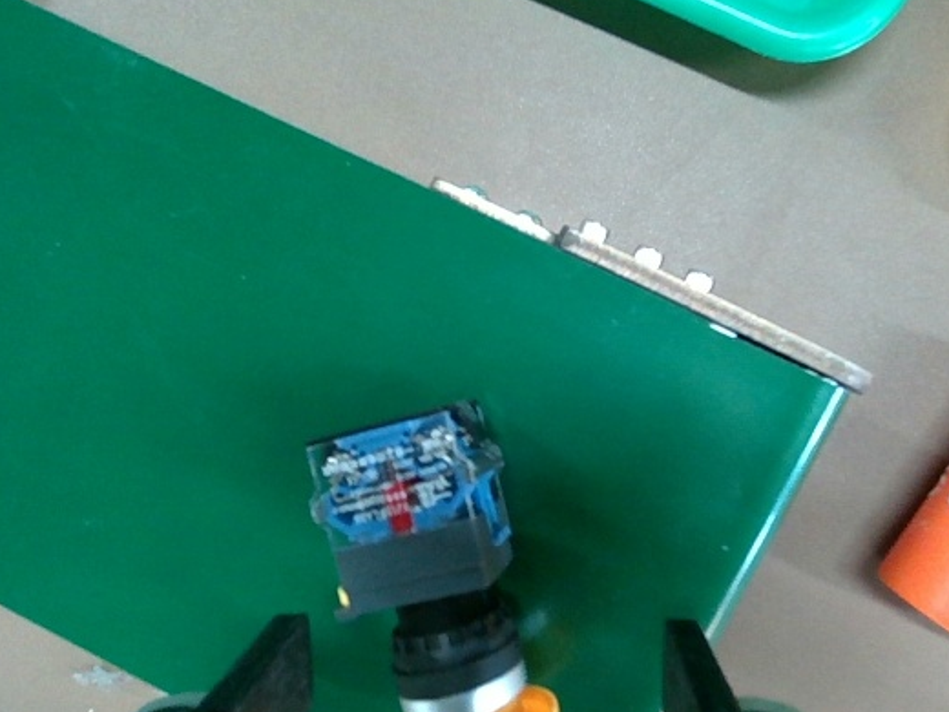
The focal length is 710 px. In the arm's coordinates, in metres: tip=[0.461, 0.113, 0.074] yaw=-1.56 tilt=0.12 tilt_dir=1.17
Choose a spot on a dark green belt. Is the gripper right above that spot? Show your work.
Dark green belt: pixel (168, 294)
Going straight down, the gripper lands at: (492, 645)
Error right in the picture: about -0.082 m
Error up in the picture: about 0.083 m
Picture right, in the arm's axes = (cos(yaw), sin(yaw)) = (cos(-1.56), sin(-1.56)) = (0.011, -1.000)
Picture up, in the arm's axes = (-sin(yaw), cos(yaw)) = (1.000, 0.011)
Move = error right * picture right + error up * picture up = -0.082 * (0.011, -1.000) + 0.083 * (1.000, 0.011) = (0.082, 0.083) m
Goal = tip + move = (0.461, 0.113) + (0.082, 0.083) = (0.543, 0.196) m
Distance to move = sqrt(0.082^2 + 0.083^2) = 0.117 m
Lined up (within 0.02 m)? 0.117 >= 0.02, so no
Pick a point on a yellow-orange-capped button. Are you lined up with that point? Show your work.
Yellow-orange-capped button: pixel (417, 550)
Going straight down, the gripper lands at: (492, 645)
Error right in the picture: about -0.015 m
Error up in the picture: about 0.025 m
Picture right, in the arm's axes = (cos(yaw), sin(yaw)) = (cos(-1.56), sin(-1.56)) = (0.011, -1.000)
Picture up, in the arm's axes = (-sin(yaw), cos(yaw)) = (1.000, 0.011)
Move = error right * picture right + error up * picture up = -0.015 * (0.011, -1.000) + 0.025 * (1.000, 0.011) = (0.025, 0.015) m
Goal = tip + move = (0.461, 0.113) + (0.025, 0.015) = (0.486, 0.128) m
Distance to move = sqrt(0.025^2 + 0.015^2) = 0.029 m
Lined up (within 0.02 m)? 0.029 >= 0.02, so no
